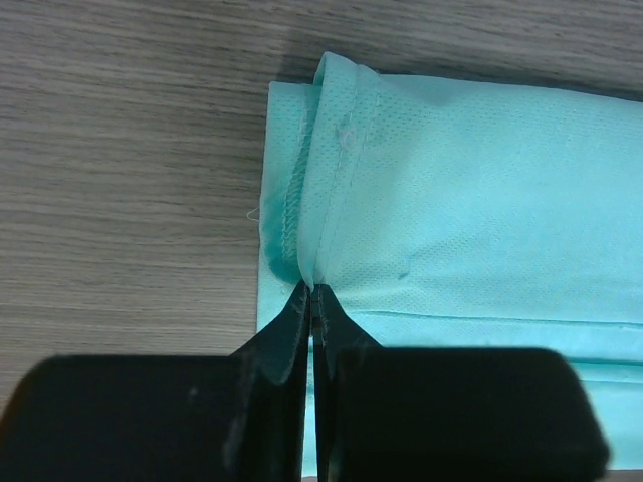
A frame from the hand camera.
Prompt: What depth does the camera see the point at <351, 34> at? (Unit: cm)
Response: 11.0

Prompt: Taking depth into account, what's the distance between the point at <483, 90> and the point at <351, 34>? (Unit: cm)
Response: 4.4

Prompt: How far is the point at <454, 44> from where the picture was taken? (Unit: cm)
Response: 11.4

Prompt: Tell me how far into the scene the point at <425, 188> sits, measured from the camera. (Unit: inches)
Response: 5.3

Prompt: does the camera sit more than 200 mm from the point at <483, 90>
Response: No

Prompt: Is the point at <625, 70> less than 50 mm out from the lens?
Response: No

